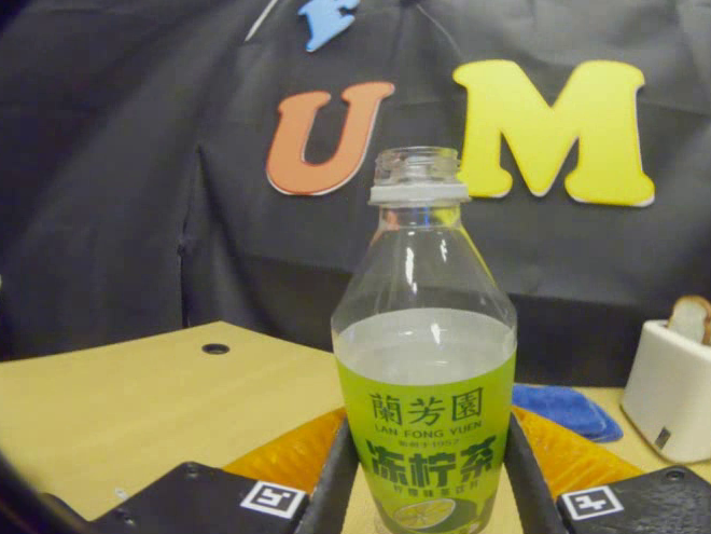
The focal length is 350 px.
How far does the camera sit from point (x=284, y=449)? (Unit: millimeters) 106
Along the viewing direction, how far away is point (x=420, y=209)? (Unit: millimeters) 106
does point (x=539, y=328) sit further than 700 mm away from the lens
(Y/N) N
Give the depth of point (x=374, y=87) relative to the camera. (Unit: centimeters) 70.0
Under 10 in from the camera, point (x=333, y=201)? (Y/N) N
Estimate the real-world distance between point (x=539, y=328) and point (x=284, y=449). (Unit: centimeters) 50.1
